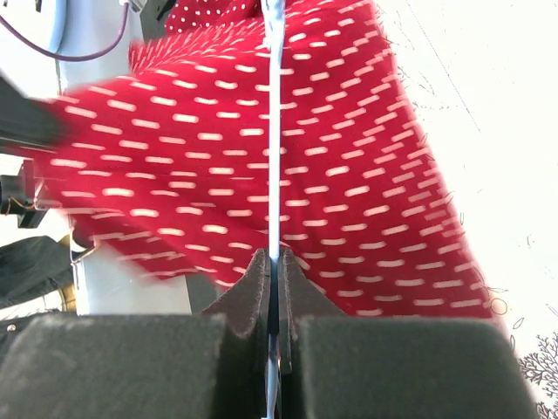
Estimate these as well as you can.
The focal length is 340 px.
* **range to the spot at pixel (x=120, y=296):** 54 cm.
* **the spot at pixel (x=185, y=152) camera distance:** 16 cm.
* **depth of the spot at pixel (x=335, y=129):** 20 cm.
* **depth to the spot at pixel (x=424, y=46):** 21 cm.
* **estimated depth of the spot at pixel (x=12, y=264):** 97 cm.
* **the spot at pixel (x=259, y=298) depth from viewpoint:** 9 cm.
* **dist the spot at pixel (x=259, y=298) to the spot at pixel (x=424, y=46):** 20 cm.
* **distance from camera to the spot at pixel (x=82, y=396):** 3 cm.
